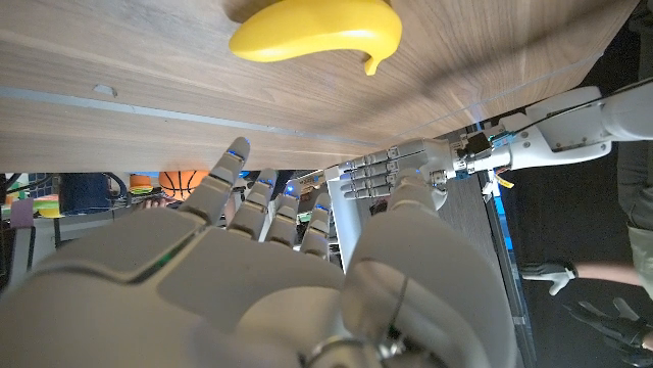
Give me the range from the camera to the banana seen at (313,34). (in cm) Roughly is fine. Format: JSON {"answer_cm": 17}
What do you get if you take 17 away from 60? It's 43
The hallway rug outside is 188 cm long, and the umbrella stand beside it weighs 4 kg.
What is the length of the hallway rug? The hallway rug is 188 cm long.
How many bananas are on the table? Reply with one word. One
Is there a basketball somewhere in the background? Yes, there is.
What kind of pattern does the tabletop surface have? Wood grain
